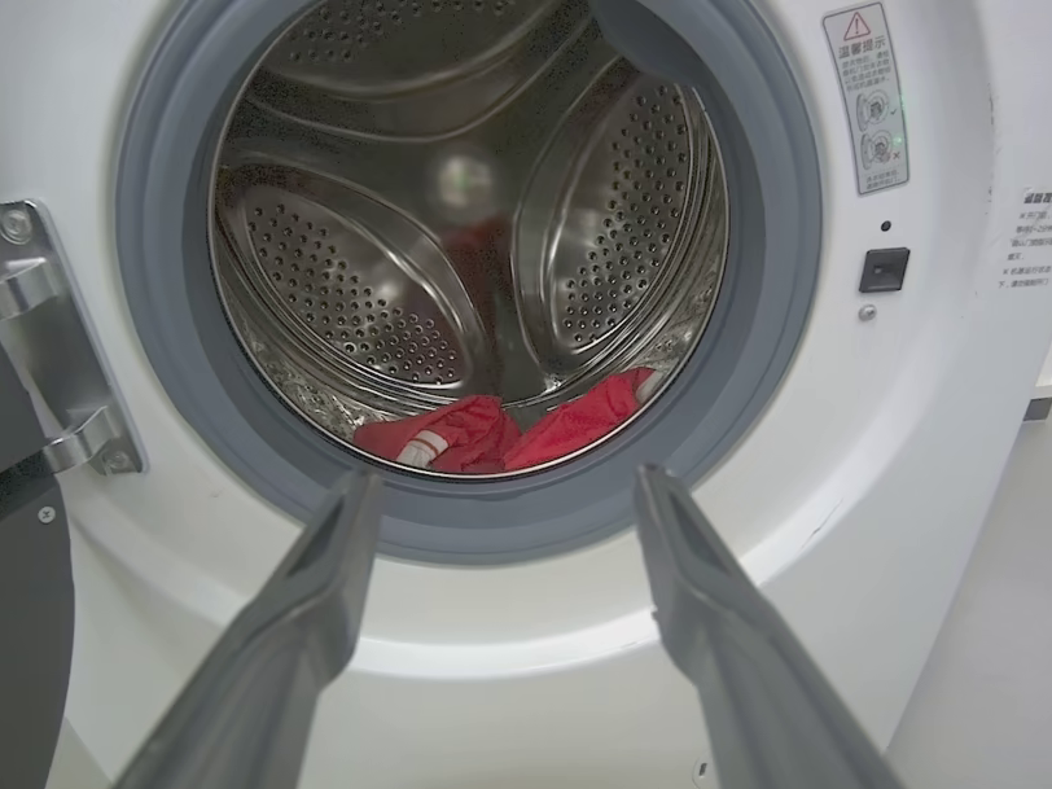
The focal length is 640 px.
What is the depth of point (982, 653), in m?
0.696
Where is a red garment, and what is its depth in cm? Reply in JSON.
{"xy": [586, 419], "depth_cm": 50.0}
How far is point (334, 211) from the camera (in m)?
0.658
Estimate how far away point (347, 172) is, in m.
0.632
